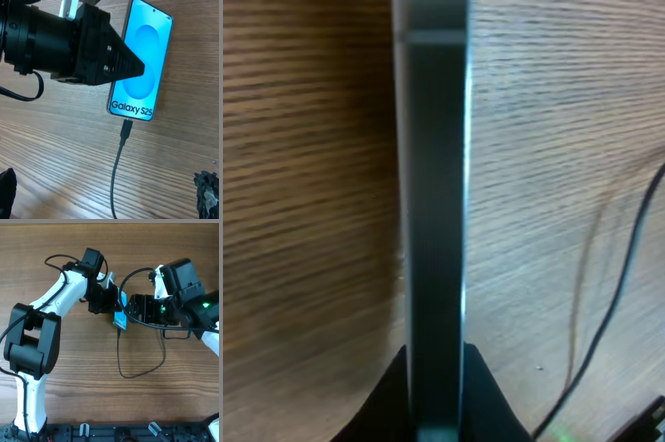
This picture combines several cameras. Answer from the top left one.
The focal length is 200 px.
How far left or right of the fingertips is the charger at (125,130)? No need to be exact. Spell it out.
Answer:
right twenty-six millimetres
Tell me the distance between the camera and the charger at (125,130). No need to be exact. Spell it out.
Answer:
two hundred ninety-four millimetres
